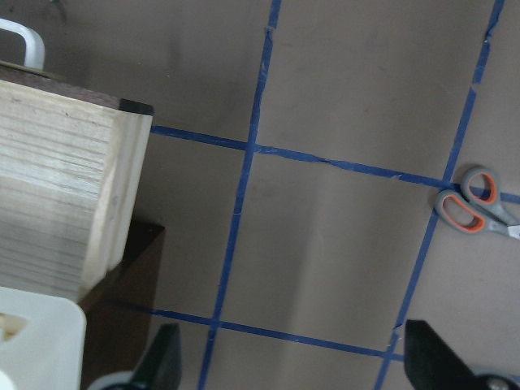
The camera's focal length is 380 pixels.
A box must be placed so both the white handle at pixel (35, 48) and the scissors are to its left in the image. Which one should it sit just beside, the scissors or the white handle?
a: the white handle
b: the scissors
b: the scissors

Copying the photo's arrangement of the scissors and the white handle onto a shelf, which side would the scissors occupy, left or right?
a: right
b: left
a: right

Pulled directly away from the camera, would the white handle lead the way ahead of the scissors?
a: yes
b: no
b: no

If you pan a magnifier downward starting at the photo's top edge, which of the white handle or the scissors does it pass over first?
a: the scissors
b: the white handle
b: the white handle

